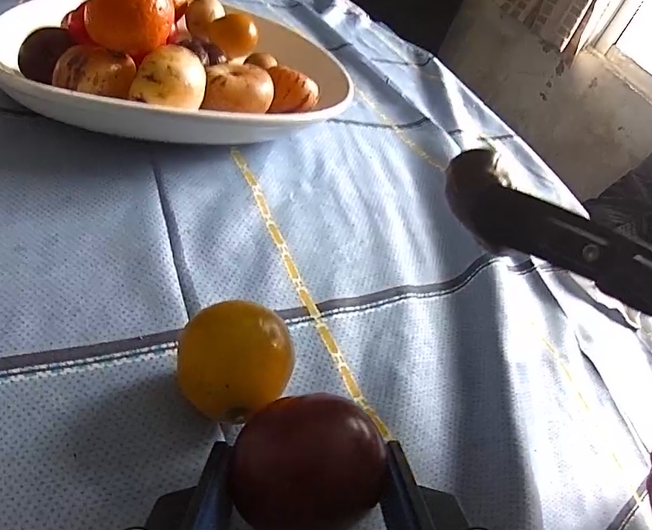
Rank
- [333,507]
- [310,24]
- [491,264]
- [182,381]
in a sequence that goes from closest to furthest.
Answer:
[333,507]
[182,381]
[491,264]
[310,24]

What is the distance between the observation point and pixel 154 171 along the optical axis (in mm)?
216

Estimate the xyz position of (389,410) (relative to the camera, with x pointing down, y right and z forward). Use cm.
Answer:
(5.6, 2.5, 16.9)

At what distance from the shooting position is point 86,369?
134mm

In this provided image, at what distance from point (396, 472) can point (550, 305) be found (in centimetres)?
22.4

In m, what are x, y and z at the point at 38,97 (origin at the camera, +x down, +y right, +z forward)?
(-0.086, -0.132, 0.175)

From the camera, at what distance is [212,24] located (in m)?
0.316

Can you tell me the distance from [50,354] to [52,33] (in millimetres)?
195

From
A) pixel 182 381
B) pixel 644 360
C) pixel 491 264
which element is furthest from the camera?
pixel 644 360

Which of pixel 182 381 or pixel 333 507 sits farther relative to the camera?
pixel 182 381

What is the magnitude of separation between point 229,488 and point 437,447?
94 millimetres

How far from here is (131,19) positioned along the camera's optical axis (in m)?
0.179

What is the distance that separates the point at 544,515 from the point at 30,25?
0.426 metres

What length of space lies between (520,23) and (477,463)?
1.697 m

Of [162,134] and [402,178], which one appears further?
[402,178]

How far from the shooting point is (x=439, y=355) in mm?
204

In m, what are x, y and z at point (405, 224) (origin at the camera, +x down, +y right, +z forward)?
(-0.025, 0.048, 0.273)

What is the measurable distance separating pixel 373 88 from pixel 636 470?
0.381 meters

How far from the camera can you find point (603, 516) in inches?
6.55

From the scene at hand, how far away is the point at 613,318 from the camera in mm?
316

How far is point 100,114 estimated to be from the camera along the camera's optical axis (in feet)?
0.607

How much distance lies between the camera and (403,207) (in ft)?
0.937
